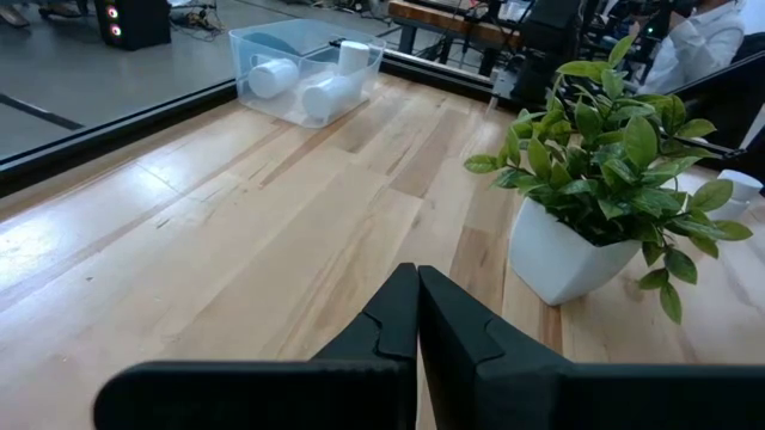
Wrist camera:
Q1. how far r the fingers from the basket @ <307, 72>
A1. 412 mm

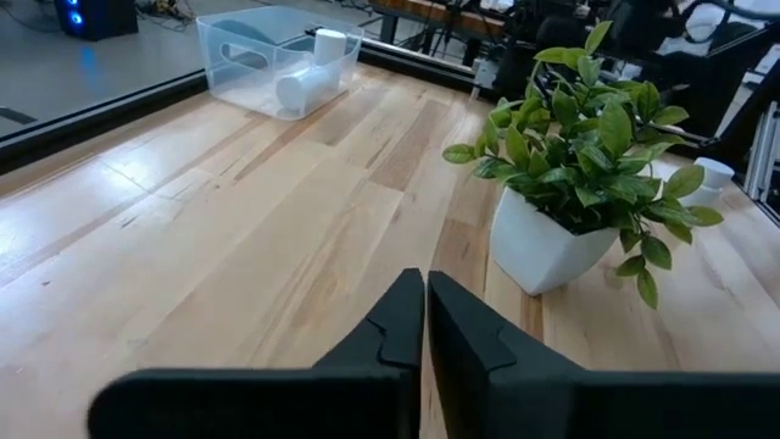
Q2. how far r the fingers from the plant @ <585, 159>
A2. 156 mm

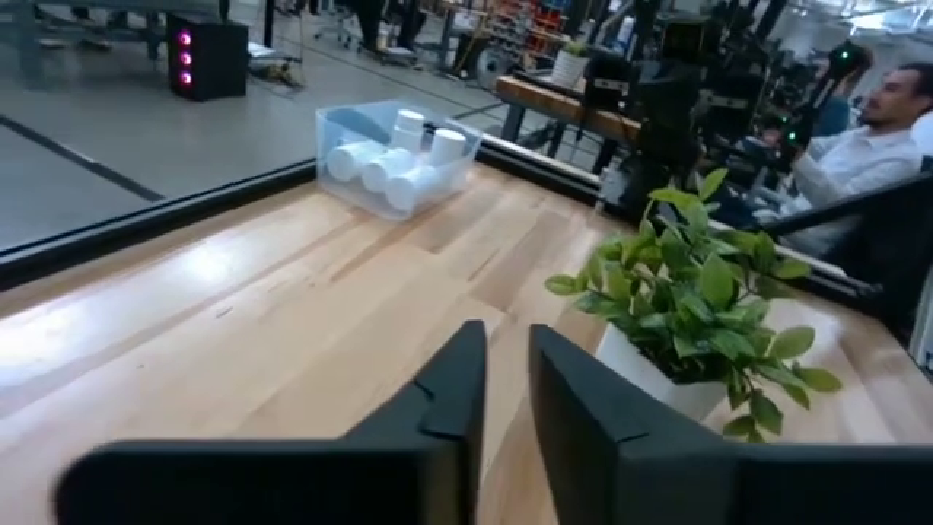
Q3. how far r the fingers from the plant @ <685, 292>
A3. 184 mm

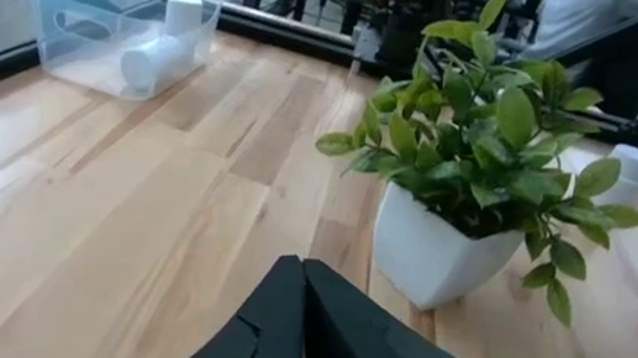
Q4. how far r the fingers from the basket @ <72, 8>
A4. 437 mm

